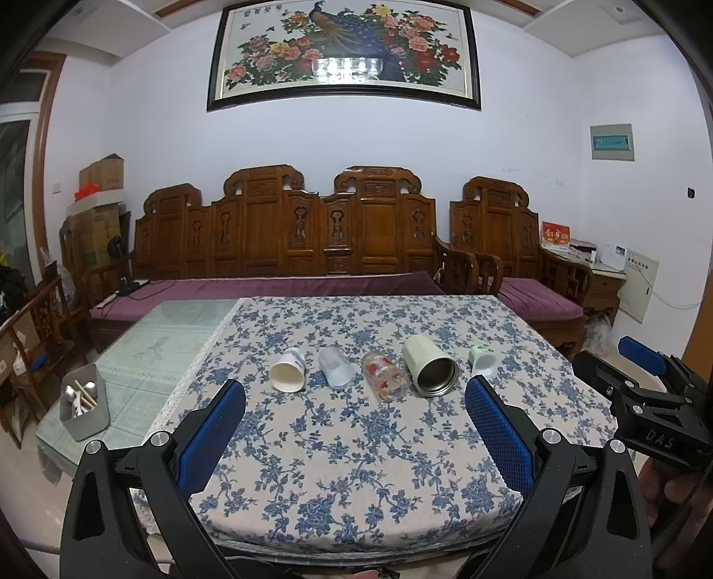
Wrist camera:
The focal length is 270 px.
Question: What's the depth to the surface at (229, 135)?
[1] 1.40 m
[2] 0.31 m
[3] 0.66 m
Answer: 1

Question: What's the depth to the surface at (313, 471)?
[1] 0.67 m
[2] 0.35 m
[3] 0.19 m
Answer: 2

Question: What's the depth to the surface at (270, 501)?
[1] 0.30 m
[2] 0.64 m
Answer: 1

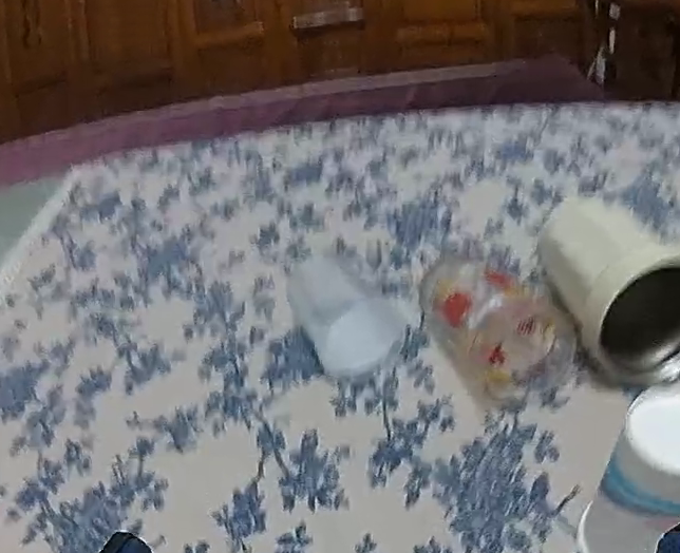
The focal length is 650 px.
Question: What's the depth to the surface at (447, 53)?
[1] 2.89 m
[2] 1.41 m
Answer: 2

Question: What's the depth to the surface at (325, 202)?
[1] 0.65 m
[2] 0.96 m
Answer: 1

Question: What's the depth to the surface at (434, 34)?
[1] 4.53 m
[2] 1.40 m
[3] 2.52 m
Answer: 2

